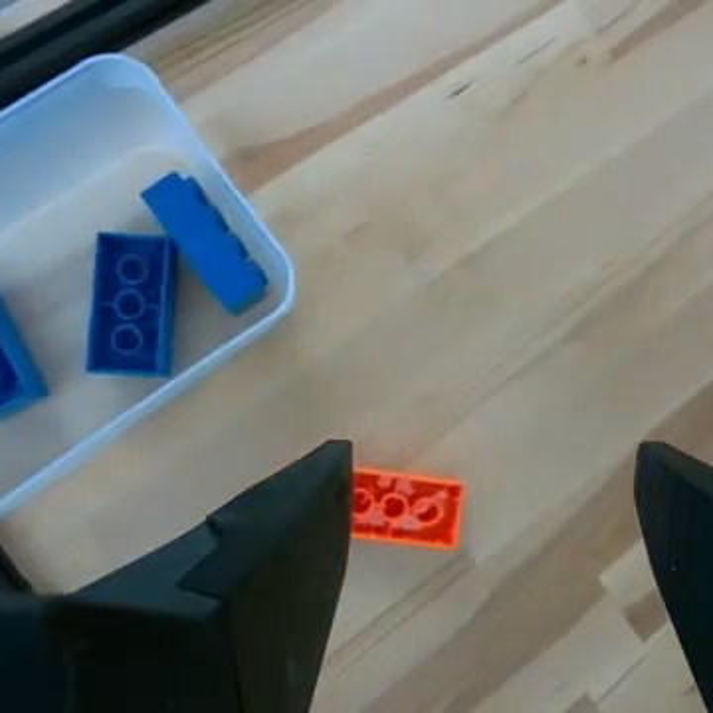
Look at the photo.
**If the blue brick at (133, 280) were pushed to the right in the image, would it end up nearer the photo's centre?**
yes

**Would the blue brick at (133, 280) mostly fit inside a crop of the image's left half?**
yes

